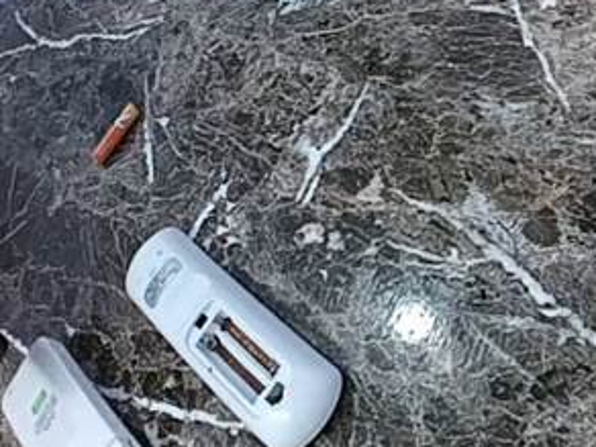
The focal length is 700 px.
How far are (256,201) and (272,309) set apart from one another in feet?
0.200

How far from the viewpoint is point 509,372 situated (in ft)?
0.851

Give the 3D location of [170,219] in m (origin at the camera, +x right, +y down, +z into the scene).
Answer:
(-0.072, -0.002, 0.390)

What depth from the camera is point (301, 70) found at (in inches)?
14.96

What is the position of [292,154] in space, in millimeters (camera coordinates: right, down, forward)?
(-3, -36, 359)

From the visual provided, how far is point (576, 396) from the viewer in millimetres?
242

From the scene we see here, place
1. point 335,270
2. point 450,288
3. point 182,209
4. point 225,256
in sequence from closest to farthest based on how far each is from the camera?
point 450,288 < point 335,270 < point 225,256 < point 182,209

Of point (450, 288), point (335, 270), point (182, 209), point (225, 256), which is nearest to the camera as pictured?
point (450, 288)

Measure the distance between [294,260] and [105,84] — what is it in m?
0.229

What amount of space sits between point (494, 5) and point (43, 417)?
1.063 feet

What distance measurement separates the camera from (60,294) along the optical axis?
0.418 metres

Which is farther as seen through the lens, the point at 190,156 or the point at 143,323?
the point at 190,156

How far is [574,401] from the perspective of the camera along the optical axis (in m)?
0.241

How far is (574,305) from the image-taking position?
0.834 ft

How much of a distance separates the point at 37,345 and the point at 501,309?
0.262 metres

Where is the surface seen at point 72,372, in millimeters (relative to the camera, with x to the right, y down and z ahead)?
(-123, 82, 364)

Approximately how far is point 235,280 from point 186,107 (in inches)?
4.99

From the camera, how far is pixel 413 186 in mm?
314

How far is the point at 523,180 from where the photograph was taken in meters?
0.285

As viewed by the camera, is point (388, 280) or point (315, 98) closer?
point (388, 280)

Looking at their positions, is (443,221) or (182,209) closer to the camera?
(443,221)

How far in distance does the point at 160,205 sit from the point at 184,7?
0.152 metres

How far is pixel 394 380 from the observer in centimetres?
28.4
